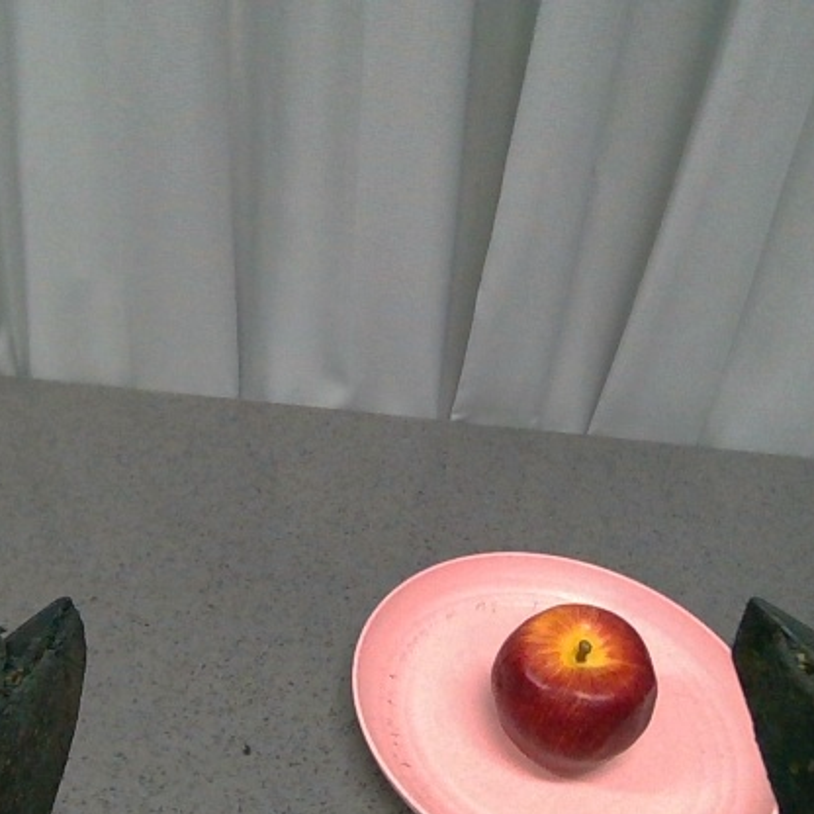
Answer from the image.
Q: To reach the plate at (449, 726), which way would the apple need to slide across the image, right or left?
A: left
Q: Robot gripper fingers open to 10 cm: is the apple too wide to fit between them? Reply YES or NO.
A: NO
